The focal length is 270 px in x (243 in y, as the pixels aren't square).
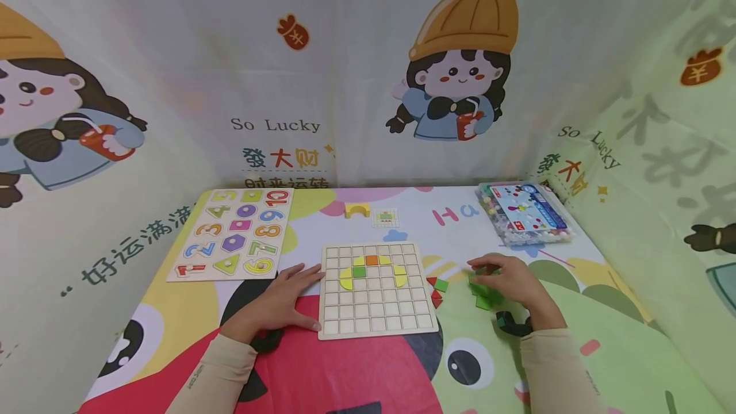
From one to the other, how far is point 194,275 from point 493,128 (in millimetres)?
791

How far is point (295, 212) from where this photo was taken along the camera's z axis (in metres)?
0.69

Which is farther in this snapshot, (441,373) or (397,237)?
(397,237)

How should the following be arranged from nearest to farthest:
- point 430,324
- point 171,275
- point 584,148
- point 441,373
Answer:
1. point 441,373
2. point 430,324
3. point 171,275
4. point 584,148

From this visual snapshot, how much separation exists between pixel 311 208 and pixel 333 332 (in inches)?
13.52

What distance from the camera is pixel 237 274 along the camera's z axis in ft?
1.83

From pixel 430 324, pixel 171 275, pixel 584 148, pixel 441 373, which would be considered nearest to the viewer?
pixel 441 373

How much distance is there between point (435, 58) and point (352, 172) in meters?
0.36

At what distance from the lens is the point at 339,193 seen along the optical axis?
753 millimetres

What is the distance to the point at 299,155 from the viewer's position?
28.52 inches

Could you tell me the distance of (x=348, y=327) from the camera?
1.611ft

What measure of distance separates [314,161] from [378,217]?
25.3 cm

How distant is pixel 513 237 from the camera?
2.029 feet

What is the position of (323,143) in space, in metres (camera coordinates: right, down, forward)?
(-0.120, -0.184, 0.694)

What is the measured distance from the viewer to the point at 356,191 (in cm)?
76.9

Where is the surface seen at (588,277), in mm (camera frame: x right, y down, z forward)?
(477, 170, 576)

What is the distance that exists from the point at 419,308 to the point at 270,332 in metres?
0.28

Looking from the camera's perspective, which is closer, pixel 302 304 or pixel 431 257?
pixel 302 304

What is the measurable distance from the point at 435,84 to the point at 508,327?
1.830ft

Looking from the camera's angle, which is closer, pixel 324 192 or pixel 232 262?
pixel 232 262

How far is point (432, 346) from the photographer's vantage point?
1.548 feet

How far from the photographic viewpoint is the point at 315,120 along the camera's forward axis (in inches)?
25.46

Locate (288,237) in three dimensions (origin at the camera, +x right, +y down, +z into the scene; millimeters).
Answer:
(-193, 80, 634)
